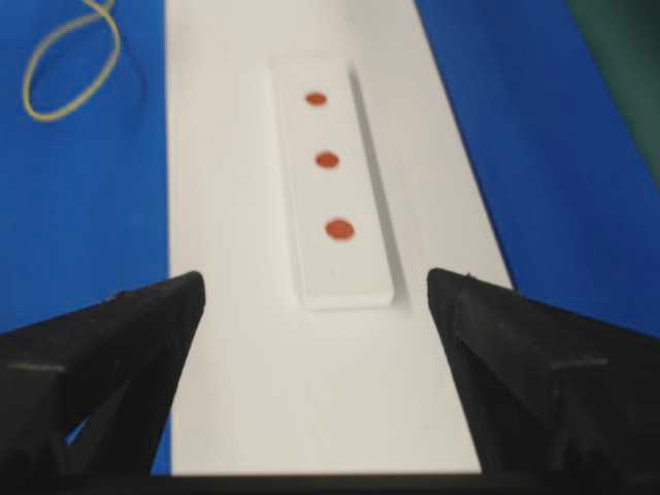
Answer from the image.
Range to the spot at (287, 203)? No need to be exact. Roughly 45 centimetres.
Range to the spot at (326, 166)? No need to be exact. Roughly 45 centimetres.
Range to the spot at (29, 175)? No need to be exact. Roughly 45 centimetres.
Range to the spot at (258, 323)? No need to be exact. Roughly 40 centimetres.
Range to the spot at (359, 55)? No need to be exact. Roughly 54 centimetres.
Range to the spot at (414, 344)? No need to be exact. Roughly 40 centimetres.
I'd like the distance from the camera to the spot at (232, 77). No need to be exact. I'd estimate 52 centimetres.
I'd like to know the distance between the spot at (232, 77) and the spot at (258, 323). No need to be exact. Just about 22 centimetres.
